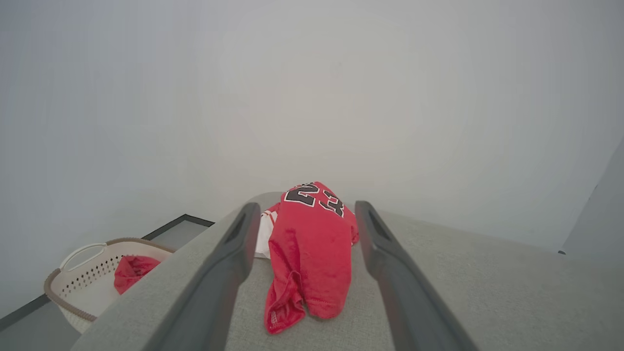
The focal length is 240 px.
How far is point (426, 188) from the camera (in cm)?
73.4
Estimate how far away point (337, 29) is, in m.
0.658
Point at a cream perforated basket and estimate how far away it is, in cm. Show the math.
Location: (79, 286)
Edges: (59, 308), (137, 239)
Size in pixels = √((137 − 59)² + (308 − 239)²) = 104 px
True size ≈ 25.3 cm
Depth = focal length × true size / size in pixels = 240 × 25.3 / 104 = 58.4 cm
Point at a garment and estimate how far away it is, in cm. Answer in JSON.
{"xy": [315, 235], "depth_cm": 28.9}
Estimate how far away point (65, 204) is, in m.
0.632
